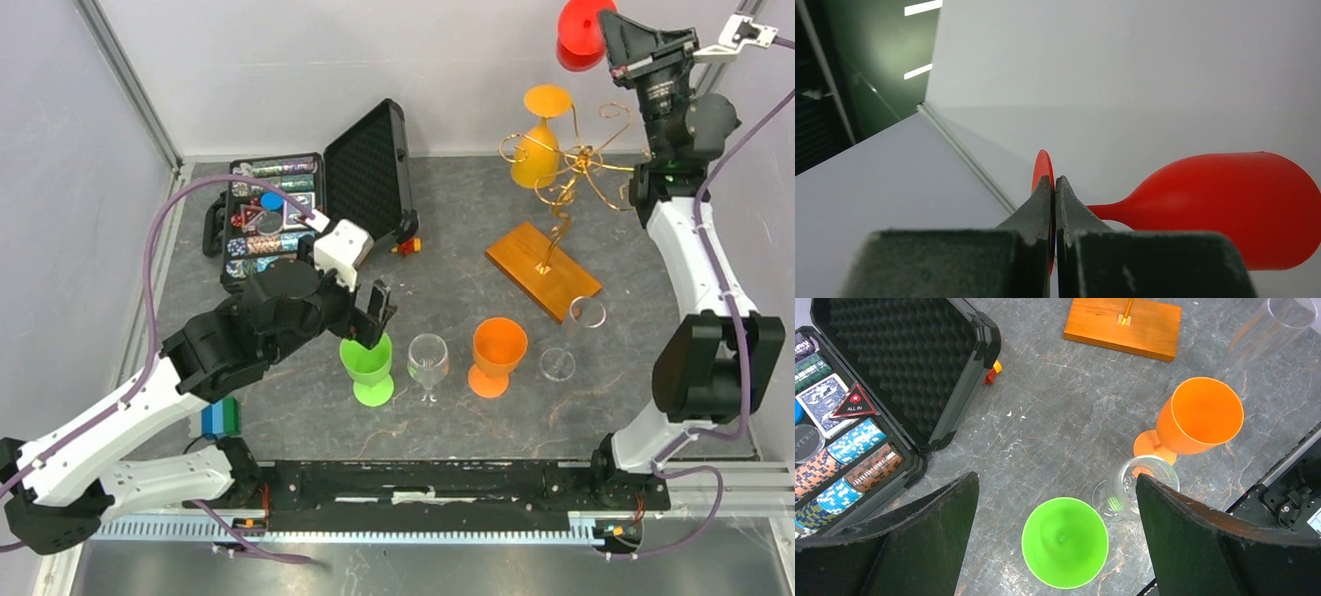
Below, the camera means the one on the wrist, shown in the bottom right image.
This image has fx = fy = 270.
Input: What lateral correction lines the TCP up with the upright green plastic goblet at (1064, 542), in millimeters?
Output: right: 6 mm
Input: What's the forward offset of the upright green plastic goblet at (1064, 542) from the fingertips along the tool axis, in millimeters?
Output: approximately 48 mm
Input: Would you say the orange goblet at (1201, 415) is less than 100 mm from the gripper's fingertips? Answer yes or no.
Output: no
